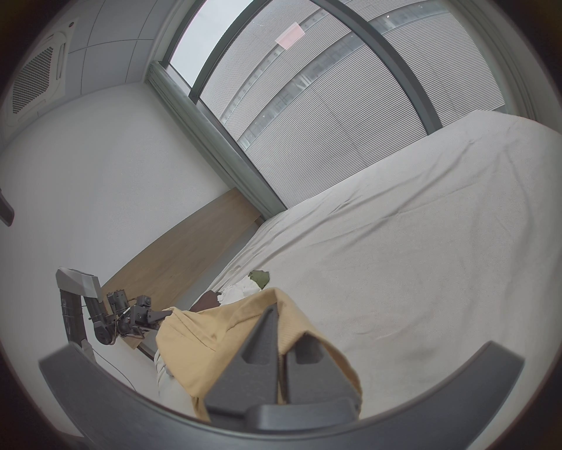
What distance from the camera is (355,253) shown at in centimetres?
36.1

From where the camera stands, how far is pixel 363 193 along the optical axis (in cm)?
59.7

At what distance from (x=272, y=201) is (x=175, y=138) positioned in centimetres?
121.2

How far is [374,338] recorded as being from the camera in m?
0.173

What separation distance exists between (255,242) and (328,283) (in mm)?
805

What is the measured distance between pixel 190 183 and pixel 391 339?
1.547 m

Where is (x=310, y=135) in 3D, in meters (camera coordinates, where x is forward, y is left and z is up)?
(1.063, -0.230, 0.696)

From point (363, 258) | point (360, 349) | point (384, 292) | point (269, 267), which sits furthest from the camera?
point (269, 267)

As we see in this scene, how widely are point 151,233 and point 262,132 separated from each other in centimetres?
120.3

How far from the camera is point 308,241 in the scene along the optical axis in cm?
58.7

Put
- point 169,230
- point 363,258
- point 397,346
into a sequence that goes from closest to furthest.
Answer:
point 397,346
point 363,258
point 169,230

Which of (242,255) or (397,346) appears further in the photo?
(242,255)

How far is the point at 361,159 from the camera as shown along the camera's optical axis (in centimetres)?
97.6

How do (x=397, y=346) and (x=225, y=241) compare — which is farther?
(x=225, y=241)

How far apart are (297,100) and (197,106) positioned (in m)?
1.052

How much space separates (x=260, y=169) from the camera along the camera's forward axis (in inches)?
55.48

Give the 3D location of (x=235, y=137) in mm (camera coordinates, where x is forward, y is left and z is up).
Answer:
(1343, 449, 875)

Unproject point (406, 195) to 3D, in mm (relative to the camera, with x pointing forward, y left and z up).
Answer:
(378, -385, 93)

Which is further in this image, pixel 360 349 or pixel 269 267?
pixel 269 267

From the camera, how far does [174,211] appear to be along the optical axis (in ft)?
3.422

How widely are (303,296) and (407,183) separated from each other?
0.502m

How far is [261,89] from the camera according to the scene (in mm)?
993

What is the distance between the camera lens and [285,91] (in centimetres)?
94.0
